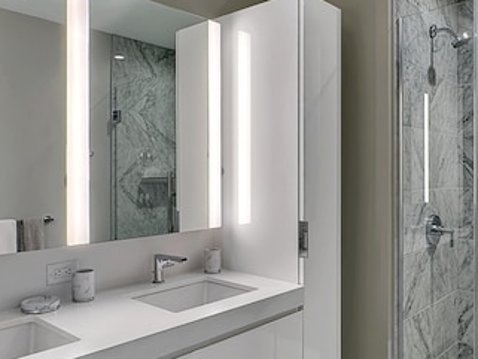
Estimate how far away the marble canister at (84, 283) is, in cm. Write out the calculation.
Edges: (83, 268), (83, 302)
True size ≈ 12.6 cm
Apparent size = 302 − 268 = 34 px
Focal length ≈ 460 px
Depth = focal length × true size / apparent size = 460 × 12.6 / 34 = 170.5 cm
